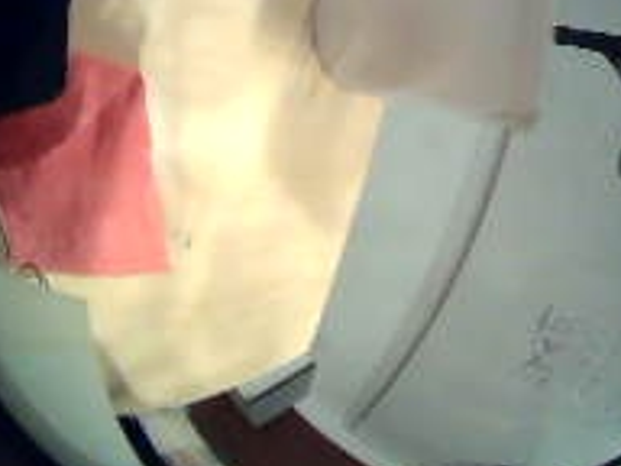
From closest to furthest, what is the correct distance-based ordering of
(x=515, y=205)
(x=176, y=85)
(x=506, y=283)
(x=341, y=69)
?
(x=176, y=85)
(x=341, y=69)
(x=515, y=205)
(x=506, y=283)

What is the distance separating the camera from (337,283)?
1092mm

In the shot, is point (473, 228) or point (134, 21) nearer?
point (134, 21)

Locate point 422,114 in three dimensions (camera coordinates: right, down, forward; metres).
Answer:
(0.357, -0.353, 0.651)

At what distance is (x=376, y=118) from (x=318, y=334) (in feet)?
3.856

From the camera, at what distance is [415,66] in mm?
137

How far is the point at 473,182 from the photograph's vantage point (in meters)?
0.618

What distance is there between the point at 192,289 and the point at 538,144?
80.5cm

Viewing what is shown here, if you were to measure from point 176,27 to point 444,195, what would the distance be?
2.530 feet

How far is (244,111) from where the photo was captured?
0.654ft

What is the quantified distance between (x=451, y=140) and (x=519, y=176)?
230mm

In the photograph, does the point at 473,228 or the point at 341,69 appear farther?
the point at 473,228

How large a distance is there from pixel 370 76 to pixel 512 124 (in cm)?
12.8

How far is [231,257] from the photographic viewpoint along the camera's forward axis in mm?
286

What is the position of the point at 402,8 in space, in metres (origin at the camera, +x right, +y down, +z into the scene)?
(0.064, -0.152, 0.110)

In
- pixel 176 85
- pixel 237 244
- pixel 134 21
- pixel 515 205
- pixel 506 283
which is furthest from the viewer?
pixel 506 283

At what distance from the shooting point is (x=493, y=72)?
102 mm

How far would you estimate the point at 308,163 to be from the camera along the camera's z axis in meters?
0.285

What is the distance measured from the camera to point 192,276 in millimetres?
265

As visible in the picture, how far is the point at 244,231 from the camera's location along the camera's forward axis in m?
0.278

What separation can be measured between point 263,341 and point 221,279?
0.188 metres

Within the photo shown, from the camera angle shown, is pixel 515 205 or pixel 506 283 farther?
pixel 506 283

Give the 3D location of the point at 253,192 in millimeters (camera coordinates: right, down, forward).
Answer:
(-60, -40, 257)
